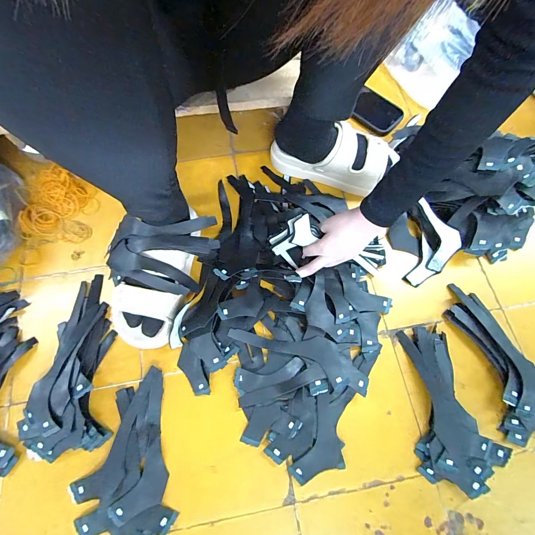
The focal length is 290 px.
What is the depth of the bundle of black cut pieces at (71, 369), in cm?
45.1
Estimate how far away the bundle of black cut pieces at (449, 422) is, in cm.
43.3
